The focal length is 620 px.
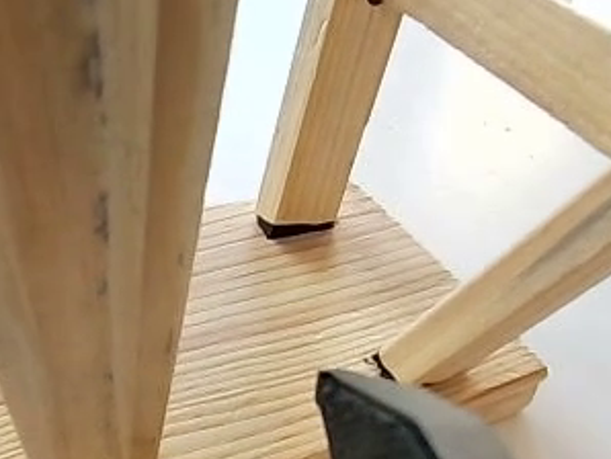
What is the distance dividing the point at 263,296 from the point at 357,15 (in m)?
0.104

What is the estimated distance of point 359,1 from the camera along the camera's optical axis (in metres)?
0.244

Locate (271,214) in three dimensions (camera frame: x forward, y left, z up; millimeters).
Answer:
(276, 15, 6)

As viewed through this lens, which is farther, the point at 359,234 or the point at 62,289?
the point at 359,234

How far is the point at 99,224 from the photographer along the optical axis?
0.088 m

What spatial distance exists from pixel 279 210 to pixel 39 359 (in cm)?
17.5

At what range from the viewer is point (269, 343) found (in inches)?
8.90

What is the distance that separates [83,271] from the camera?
0.300ft

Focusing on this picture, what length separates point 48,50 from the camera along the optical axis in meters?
0.073

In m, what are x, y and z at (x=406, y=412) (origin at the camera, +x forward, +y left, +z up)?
(0.078, -0.013, -0.023)

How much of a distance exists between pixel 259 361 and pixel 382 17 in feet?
0.428

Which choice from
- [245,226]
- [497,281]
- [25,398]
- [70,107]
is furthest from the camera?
[245,226]

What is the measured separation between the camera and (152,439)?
0.152 m

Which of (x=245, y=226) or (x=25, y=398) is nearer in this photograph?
(x=25, y=398)

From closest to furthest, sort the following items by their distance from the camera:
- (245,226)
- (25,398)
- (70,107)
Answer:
(70,107)
(25,398)
(245,226)

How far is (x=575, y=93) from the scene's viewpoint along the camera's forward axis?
0.197m

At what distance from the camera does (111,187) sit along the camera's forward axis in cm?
8.6

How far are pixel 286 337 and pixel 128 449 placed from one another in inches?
3.71

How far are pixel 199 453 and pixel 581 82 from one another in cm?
14.8

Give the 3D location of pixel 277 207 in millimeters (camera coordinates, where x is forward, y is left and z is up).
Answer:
(273, 12, 9)

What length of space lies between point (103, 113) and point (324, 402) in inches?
2.21

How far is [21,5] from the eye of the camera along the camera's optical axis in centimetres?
6.9
